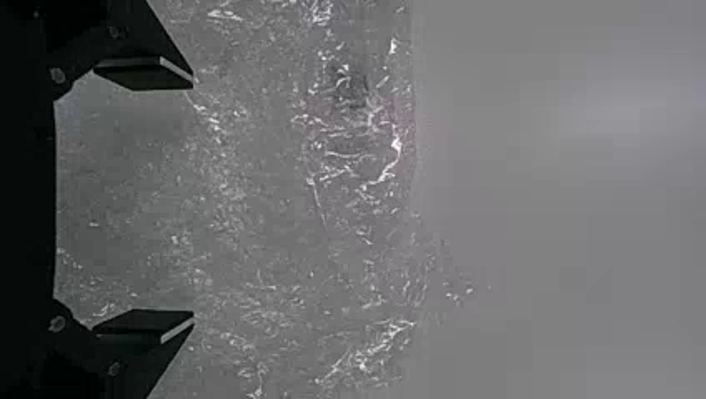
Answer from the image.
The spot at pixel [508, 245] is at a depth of 8.7 inches.
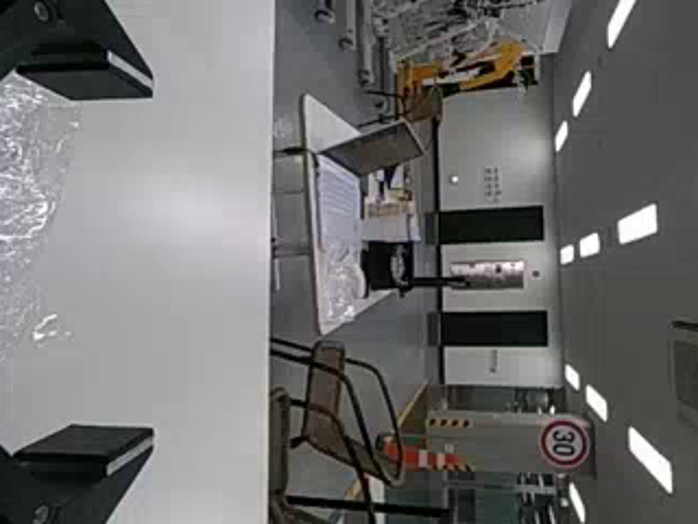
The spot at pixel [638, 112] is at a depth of 186.0 inches.
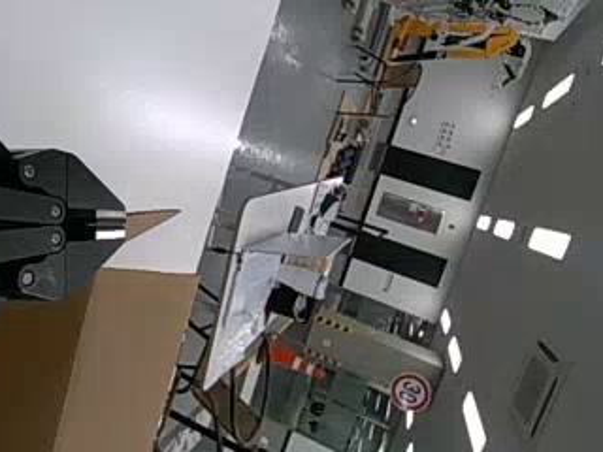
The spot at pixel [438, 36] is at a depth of 218.9 inches.
